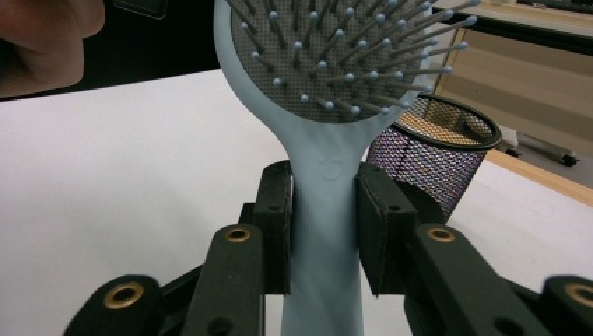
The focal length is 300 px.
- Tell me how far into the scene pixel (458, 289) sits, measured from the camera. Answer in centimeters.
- 5.2 centimeters
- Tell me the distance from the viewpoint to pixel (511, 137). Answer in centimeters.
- 166.7 centimeters
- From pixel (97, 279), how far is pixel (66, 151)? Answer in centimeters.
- 16.7 centimeters
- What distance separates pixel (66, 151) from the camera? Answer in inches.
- 11.7 inches
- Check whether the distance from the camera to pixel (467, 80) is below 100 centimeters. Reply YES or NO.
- NO
